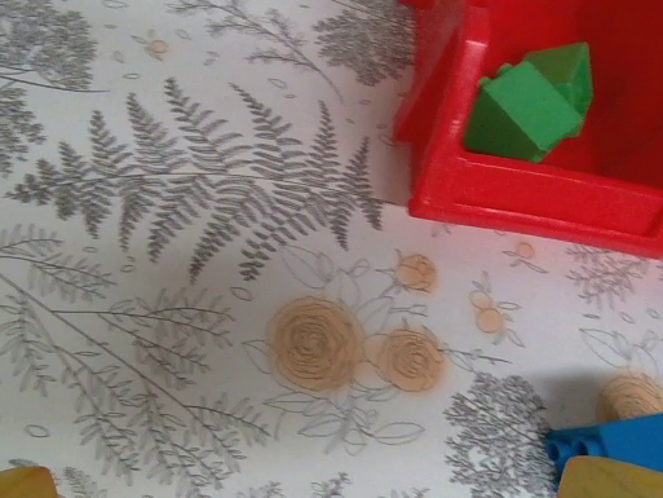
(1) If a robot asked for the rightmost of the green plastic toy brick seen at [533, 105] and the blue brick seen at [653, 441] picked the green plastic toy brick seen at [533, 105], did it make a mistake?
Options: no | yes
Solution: yes
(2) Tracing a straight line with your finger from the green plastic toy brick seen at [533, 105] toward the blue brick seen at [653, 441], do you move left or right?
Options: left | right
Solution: right
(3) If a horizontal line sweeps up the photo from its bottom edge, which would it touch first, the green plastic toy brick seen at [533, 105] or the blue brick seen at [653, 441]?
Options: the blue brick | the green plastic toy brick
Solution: the blue brick
